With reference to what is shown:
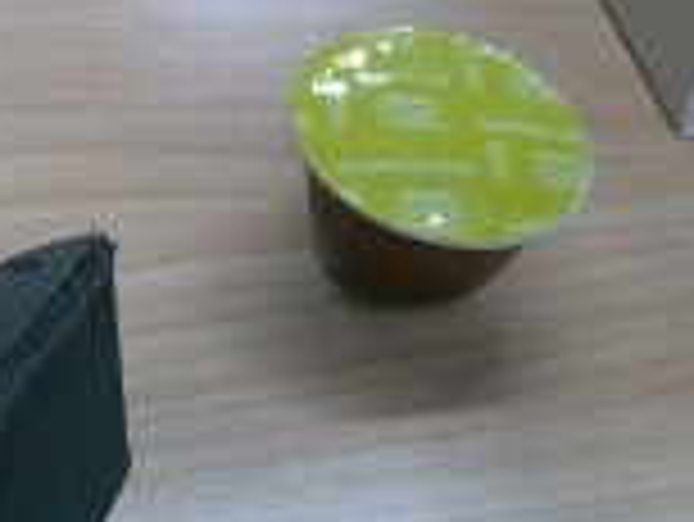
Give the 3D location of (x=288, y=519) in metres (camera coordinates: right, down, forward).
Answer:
(-0.009, 0.041, 0.156)

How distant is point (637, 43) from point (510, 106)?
97 mm

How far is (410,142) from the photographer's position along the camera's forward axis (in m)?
0.165

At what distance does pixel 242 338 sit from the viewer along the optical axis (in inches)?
6.96

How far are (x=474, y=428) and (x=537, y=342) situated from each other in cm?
2.5

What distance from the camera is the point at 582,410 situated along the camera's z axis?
18.0cm

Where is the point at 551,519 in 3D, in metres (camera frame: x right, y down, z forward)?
(0.035, 0.044, 0.164)

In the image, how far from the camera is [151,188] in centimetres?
19.7

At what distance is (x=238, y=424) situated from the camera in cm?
16.5

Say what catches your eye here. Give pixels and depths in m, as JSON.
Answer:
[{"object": "yellow-green lid", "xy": [442, 133], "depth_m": 0.167}]

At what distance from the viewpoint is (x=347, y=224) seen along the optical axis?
0.535ft

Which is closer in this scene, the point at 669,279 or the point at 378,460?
the point at 378,460

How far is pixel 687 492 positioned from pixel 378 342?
61 mm

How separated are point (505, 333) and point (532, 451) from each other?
26mm

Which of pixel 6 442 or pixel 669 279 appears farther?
pixel 669 279

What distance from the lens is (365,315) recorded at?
7.30 inches

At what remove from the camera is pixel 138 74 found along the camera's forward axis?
8.56 inches

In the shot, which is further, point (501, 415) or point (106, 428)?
point (501, 415)
